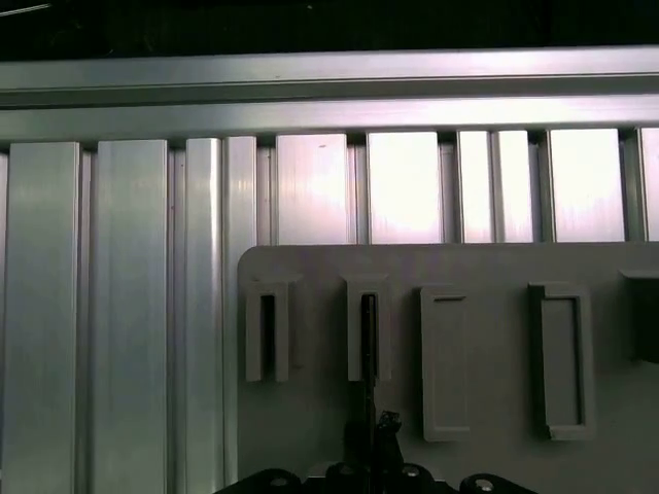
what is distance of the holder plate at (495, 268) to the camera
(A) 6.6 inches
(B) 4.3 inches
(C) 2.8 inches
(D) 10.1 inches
A
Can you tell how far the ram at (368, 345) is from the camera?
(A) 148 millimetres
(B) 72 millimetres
A
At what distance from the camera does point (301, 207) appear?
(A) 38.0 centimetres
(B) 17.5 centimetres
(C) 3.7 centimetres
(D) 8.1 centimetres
B
